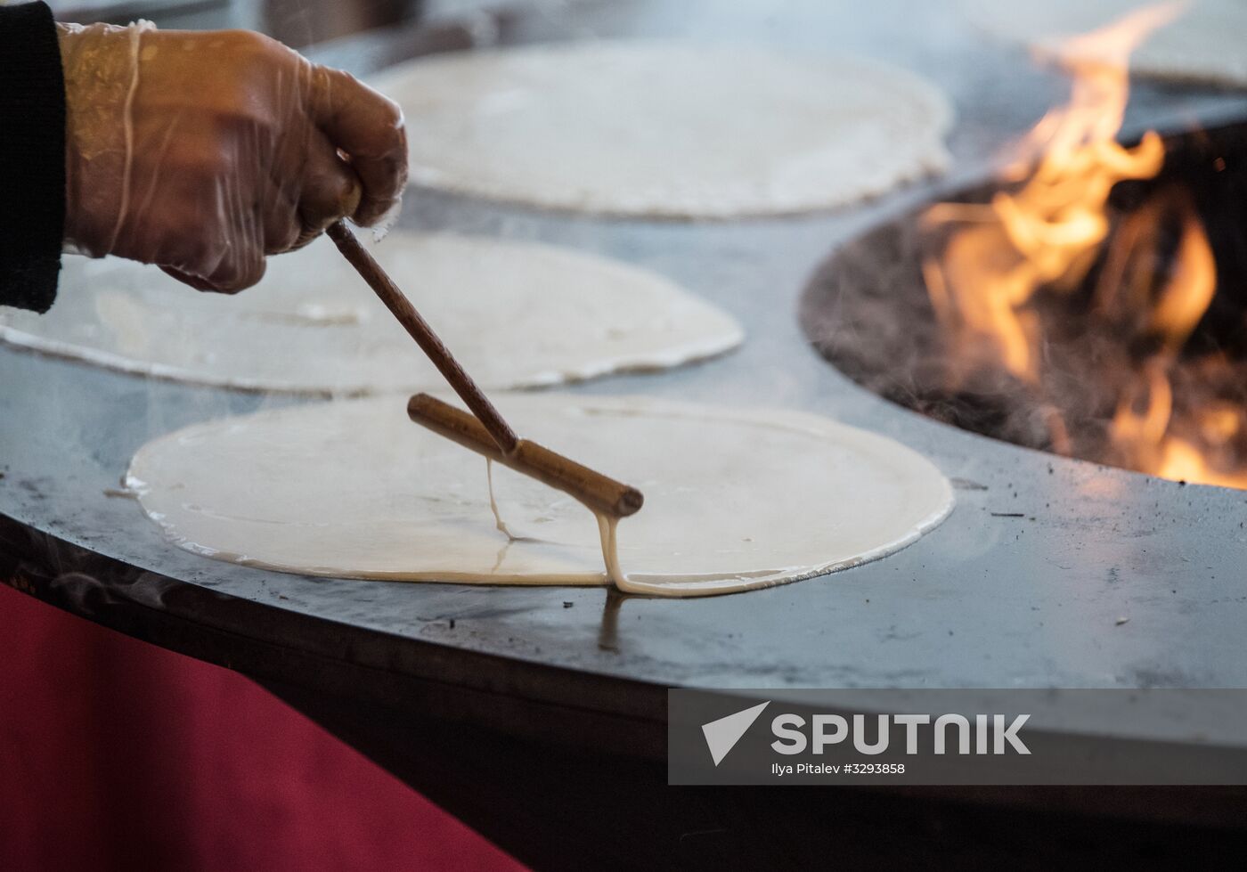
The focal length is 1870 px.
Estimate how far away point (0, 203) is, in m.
0.70
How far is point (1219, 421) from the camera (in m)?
1.08
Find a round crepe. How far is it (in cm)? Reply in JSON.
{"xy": [451, 525], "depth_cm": 77.1}
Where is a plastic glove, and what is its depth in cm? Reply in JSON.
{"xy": [215, 150], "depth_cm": 69.5}
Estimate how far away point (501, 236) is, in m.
1.15
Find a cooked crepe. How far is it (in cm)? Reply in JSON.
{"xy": [667, 126], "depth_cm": 137.2}
